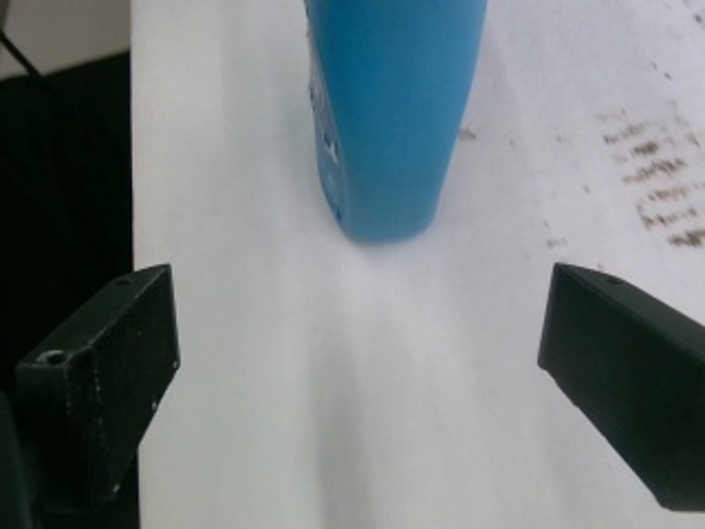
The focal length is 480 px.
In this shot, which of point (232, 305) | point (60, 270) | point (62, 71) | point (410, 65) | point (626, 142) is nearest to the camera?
point (410, 65)

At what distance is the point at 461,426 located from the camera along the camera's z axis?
0.601 ft

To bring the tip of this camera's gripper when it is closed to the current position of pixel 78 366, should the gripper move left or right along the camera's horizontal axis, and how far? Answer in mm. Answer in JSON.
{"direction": "left", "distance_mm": 37}

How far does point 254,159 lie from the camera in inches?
9.01

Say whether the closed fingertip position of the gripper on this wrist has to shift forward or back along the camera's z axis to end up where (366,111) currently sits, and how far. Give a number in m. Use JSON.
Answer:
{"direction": "forward", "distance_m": 0.029}

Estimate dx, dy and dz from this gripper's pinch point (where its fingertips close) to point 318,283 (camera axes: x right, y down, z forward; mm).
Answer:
(-15, 2, 92)

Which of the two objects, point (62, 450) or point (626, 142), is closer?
point (62, 450)

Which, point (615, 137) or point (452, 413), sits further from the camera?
point (615, 137)

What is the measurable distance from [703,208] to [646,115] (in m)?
0.051

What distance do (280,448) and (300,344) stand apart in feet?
0.133

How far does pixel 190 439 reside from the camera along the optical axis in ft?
0.597

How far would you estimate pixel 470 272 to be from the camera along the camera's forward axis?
0.206 metres

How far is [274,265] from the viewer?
20.8 centimetres

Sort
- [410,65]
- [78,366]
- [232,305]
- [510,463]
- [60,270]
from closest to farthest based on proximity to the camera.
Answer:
[78,366] < [410,65] < [510,463] < [232,305] < [60,270]

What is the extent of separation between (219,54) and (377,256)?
146 mm

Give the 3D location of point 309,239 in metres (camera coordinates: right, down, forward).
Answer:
(-0.020, -0.011, 0.213)

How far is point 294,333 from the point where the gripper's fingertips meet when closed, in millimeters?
91

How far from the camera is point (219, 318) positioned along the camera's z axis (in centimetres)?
20.0

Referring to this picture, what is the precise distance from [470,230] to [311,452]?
114 mm

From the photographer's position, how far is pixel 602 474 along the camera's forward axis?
0.177 metres

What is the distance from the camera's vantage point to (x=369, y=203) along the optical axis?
0.180 meters

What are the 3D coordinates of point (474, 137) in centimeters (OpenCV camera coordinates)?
(5.7, -6.0, 23.1)

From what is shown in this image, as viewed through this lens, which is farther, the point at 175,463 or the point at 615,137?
the point at 615,137

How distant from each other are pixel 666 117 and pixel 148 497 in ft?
0.910

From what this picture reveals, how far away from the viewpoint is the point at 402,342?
195 millimetres

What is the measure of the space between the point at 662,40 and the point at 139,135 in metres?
0.266

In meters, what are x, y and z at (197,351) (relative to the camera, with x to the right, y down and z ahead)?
(-0.065, 0.036, 0.195)
